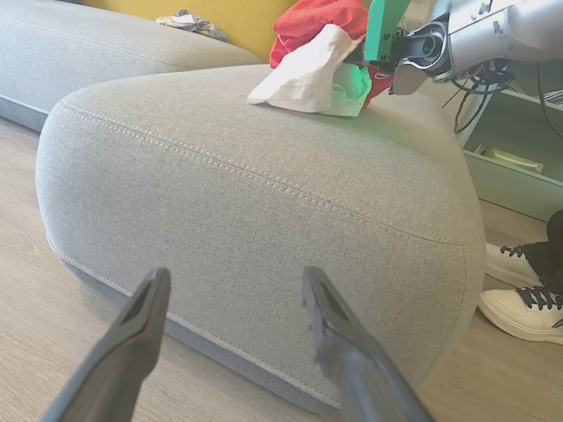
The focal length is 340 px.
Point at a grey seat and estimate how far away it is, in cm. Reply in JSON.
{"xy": [255, 186], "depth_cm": 33.5}
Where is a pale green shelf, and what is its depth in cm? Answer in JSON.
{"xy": [522, 186], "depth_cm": 137.8}
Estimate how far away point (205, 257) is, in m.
0.38
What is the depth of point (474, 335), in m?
0.72
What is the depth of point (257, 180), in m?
0.34
